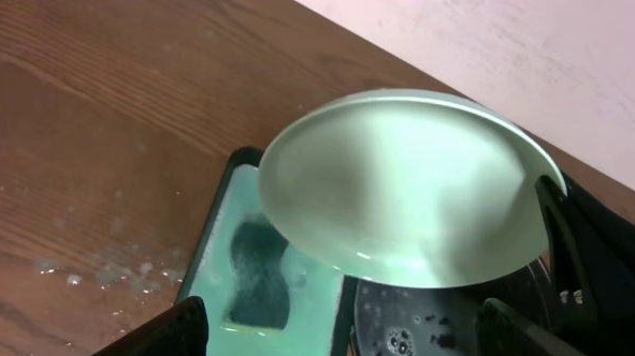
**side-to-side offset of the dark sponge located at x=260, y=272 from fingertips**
From here, 9.8 cm to the left.

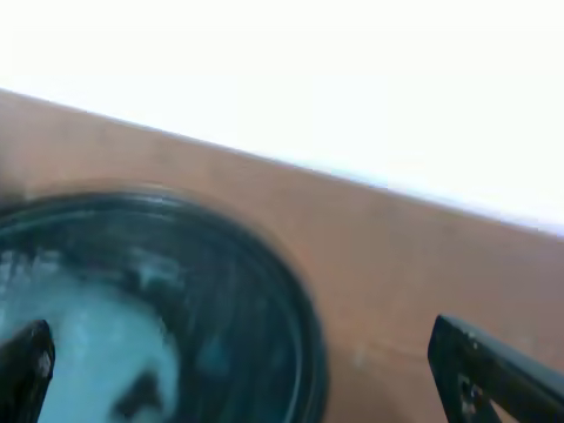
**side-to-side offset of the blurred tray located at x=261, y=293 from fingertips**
From here, 2.3 cm to the right.

